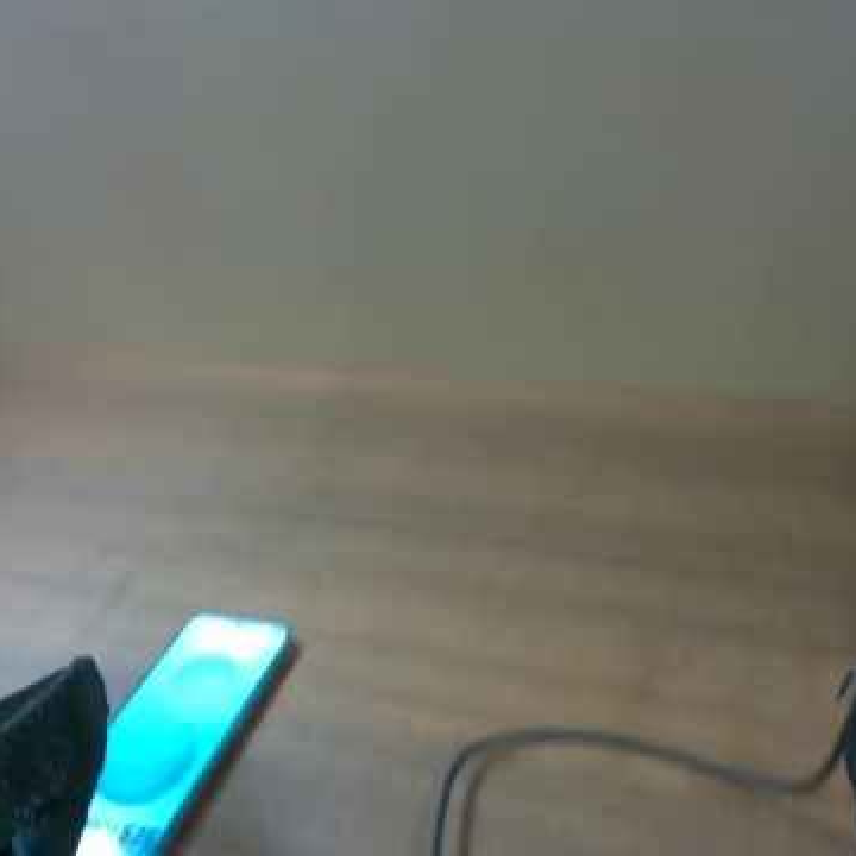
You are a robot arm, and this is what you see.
Distance of the phone at 189,716 from the gripper fingertips? Roughly is fine. Tell me briefly.
=> Measured from the fingertips, the phone at 189,716 is 362 mm away.
